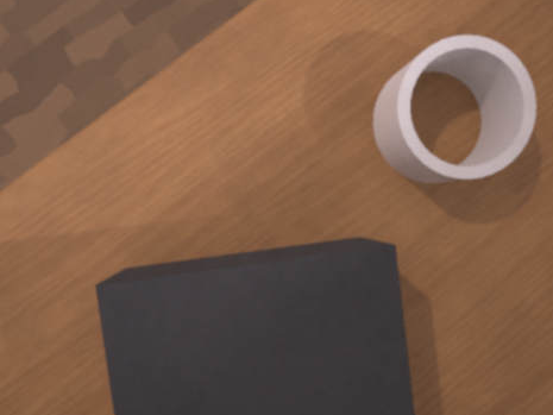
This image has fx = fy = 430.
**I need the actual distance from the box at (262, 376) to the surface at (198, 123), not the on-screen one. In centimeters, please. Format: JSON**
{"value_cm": 18.1}

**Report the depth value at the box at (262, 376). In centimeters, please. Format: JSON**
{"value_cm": 24.9}

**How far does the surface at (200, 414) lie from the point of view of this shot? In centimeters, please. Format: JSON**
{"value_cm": 24.5}

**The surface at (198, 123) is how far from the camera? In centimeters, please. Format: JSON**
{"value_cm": 31.6}

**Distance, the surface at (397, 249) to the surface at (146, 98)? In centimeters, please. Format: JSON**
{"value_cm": 21.8}

